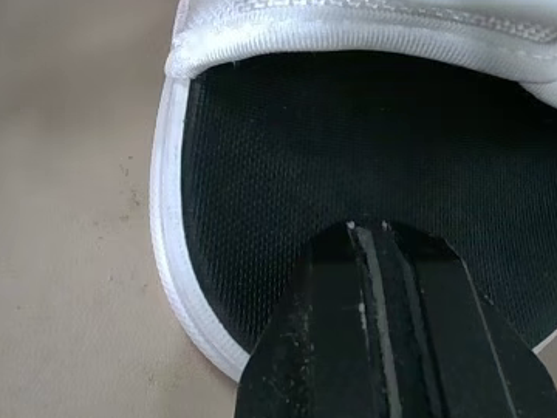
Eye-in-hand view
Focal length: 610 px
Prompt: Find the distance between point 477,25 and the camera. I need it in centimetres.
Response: 8.9 cm.

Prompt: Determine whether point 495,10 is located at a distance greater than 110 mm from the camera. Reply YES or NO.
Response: NO.

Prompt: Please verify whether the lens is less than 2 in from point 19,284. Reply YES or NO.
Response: NO.

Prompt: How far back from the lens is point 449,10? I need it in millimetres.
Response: 86 mm.

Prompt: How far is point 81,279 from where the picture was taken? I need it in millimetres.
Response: 103 mm.

